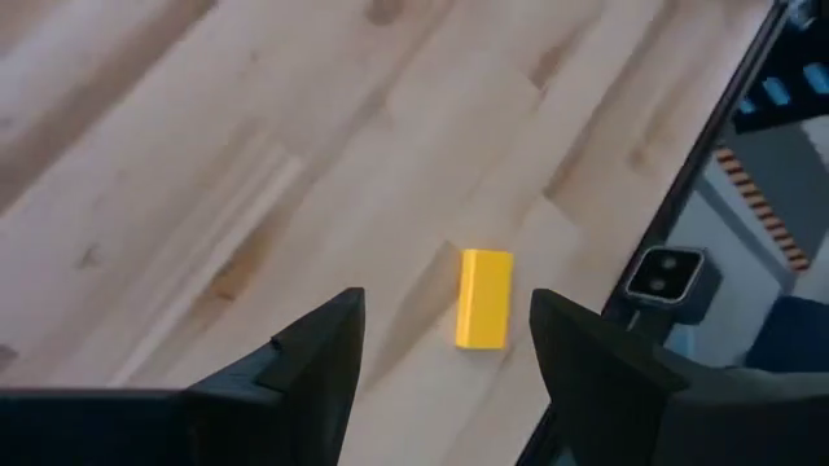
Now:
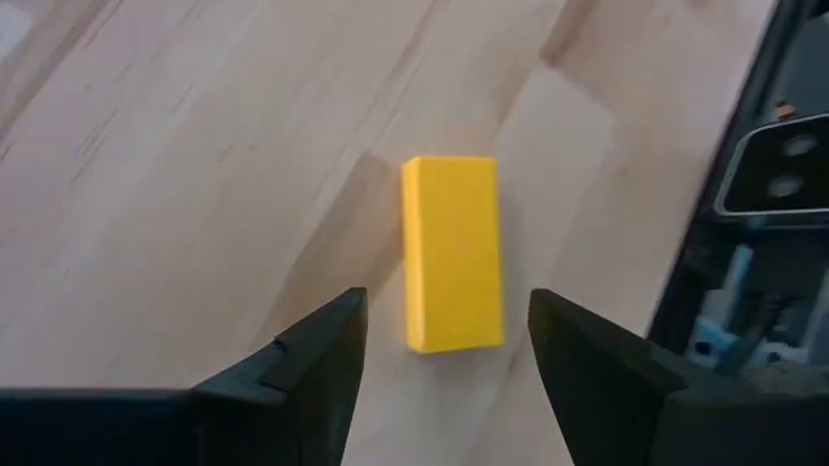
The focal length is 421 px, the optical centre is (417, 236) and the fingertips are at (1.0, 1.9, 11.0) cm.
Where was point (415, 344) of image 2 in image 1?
[461, 343]
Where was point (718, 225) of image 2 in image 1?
[624, 299]
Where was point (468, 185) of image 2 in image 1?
[496, 265]
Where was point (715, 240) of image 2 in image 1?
[621, 307]
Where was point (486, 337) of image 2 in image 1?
[499, 343]
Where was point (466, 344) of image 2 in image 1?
[487, 346]
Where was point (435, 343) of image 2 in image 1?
[476, 345]
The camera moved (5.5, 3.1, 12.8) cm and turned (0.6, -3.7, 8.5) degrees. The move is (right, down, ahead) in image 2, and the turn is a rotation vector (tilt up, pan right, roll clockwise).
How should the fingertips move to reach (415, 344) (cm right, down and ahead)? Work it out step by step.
Match in image 1: (461, 343)
Lens distortion: small
Corrected for the turn = (461, 343) rotated by (-0.6, 3.7, -8.5) degrees = (505, 339)
Shift in x = 505 - 415 = 90 px
Pixels from centre = 505 - 417 = 88 px
Depth = (focal length * move right - pixels from centre * move ahead) / shift = (421 * 5.5 - 88 * 12.8) / 90 = (2315.5 - 1126.4) / 90 = 1189.1 / 90 = 13.2 cm
Right of the camera = (x - centre x) * depth / focal length = (415 - 417) * 13.2 / 421 = -0.1 cm
Down from the camera = (y - centre y) * depth / focal length = (344 - 236) * 13.2 / 421 = 3.4 cm
From the fingertips = (right, down, depth) - fingertips = (-0.1, 3.4, 13.2) - (1.0, 1.9, 11.0) = (-1.1, 1.5, 2.2) cm
Between the fingers? no
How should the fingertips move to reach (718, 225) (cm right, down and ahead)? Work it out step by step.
Match in image 1: (624, 299)
Lens distortion: small
Corrected for the turn = (624, 299) rotated by (-0.6, 3.7, -8.5) degrees = (667, 271)
Shift in x = 667 - 718 = -51 px
Pixels from centre = 667 - 417 = 250 px
Depth = (focal length * move right - pixels from centre * move ahead) / shift = (421 * 5.5 - 250 * 12.8) / (-51) = (2315.5 - 3200) / (-51) = -884.5 / (-51) = 17.3 cm
Right of the camera = (x - centre x) * depth / focal length = (718 - 417) * 17.3 / 421 = 12.4 cm
Down from the camera = (y - centre y) * depth / focal length = (225 - 236) * 17.3 / 421 = -0.5 cm
From the fingertips = (right, down, depth) - fingertips = (12.4, -0.5, 17.3) - (1.0, 1.9, 11.0) = (11.4, -2.4, 6.3) cm
Between the fingers? no
